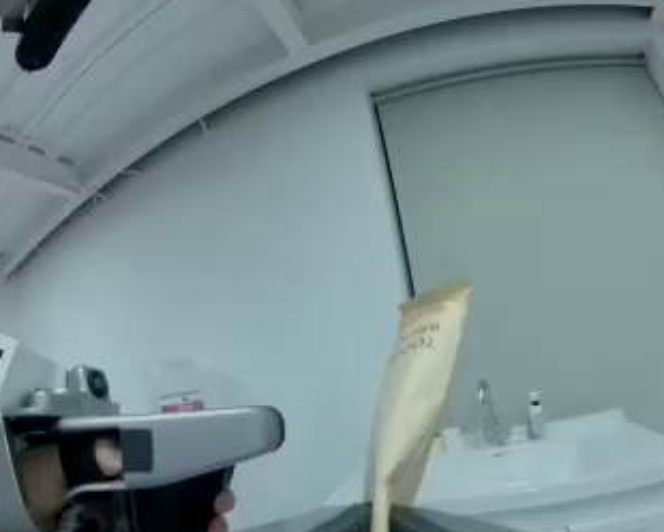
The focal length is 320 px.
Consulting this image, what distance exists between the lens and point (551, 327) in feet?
3.62

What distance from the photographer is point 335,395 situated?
1.23 m

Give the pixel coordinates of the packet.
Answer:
[416,387]

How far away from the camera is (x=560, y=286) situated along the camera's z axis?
113.3 centimetres

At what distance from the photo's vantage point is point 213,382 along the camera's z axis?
147.0 cm

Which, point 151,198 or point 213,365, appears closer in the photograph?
point 213,365

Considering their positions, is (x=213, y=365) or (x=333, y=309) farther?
(x=213, y=365)

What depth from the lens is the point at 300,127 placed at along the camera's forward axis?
5.282 ft

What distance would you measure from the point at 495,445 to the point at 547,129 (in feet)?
4.70

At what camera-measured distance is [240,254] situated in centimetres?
155.9

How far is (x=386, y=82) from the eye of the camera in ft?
5.17

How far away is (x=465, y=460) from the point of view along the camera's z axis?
91.0cm

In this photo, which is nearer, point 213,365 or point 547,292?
point 547,292

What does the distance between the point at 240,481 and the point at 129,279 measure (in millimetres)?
1309

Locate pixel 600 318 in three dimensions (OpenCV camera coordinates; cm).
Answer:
(109.4, 16.3, 103.4)

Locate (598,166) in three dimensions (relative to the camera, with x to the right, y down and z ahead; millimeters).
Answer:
(1168, -530, 1189)

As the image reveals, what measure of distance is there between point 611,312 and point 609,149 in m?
0.79

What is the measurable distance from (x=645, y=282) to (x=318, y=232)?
1.44 meters
